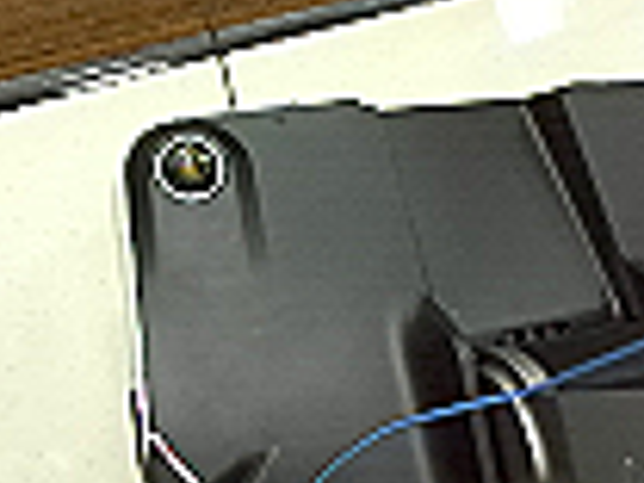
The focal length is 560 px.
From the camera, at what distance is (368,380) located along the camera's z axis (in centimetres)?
41.7

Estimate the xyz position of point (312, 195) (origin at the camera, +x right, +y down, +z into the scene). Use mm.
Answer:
(-7, -38, 460)

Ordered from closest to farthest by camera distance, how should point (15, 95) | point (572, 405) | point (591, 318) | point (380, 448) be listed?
point (572, 405) < point (380, 448) < point (591, 318) < point (15, 95)

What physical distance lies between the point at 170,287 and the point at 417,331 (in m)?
0.19

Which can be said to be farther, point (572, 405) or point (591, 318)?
point (591, 318)

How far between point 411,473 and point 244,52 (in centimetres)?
55.9

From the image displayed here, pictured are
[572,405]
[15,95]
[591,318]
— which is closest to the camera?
[572,405]

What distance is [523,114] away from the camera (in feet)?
1.88

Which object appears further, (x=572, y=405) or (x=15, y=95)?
(x=15, y=95)

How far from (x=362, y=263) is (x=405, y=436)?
0.13 metres

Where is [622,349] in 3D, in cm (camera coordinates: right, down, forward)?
(19.6, 7.1, 35.4)

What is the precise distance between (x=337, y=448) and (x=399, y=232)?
0.17 metres

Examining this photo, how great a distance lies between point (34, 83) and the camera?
2.395ft

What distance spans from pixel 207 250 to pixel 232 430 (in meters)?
0.13

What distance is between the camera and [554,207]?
1.743 feet

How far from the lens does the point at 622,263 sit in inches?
19.35

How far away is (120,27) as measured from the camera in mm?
719

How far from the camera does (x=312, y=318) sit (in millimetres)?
430

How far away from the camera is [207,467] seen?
0.39 meters

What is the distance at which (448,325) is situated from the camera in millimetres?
438

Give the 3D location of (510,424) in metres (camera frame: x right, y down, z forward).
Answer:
(0.121, 0.117, 0.354)

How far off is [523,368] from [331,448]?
146 mm

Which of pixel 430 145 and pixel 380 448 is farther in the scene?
pixel 430 145
